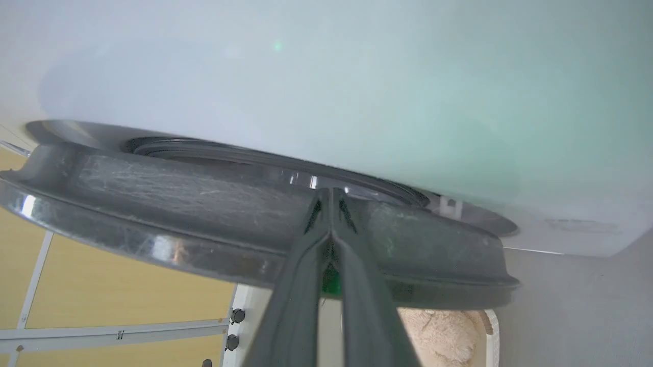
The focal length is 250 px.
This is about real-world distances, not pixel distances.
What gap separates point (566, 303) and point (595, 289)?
53 mm

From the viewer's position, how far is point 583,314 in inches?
16.41

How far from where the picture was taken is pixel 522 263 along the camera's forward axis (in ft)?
1.638

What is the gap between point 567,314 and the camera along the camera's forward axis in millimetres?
433

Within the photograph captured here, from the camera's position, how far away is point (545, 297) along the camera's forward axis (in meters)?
0.462

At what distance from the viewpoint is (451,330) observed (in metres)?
0.468

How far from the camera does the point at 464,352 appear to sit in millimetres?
448

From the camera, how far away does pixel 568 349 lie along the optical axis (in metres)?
0.418

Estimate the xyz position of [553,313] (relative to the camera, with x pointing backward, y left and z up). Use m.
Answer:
(-0.448, -0.428, -0.251)

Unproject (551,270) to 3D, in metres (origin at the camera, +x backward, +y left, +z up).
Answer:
(-0.466, -0.437, -0.175)

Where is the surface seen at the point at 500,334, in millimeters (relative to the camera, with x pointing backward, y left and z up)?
(-492, -357, -315)

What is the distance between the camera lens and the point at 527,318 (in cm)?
47.1

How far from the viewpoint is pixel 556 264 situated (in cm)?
46.3
